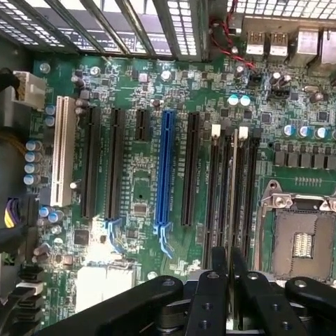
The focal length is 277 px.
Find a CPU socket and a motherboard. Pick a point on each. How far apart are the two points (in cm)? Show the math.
CPU socket: pixel (303, 235), depth ≈ 22.3 cm
Motherboard: pixel (150, 105), depth ≈ 22.5 cm
Gap across the image ≈ 16.3 cm
Depth gap = 22.5 − 22.3 = 0.2 cm
Straight-line distance = √(gap across the image² + depth gap²) = √(16.3² + 0.2²) = 16.3 cm
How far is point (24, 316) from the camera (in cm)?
22.1
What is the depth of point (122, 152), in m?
0.224
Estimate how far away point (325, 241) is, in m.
0.223
